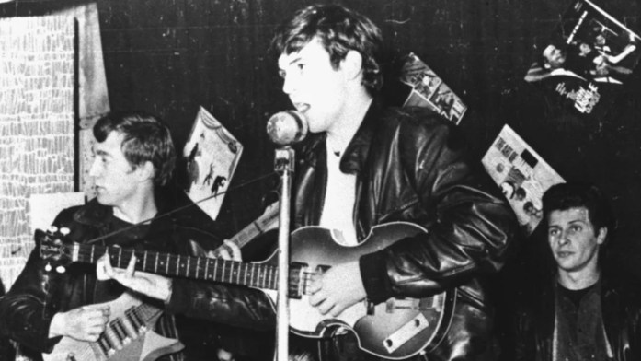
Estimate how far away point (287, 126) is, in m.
3.19
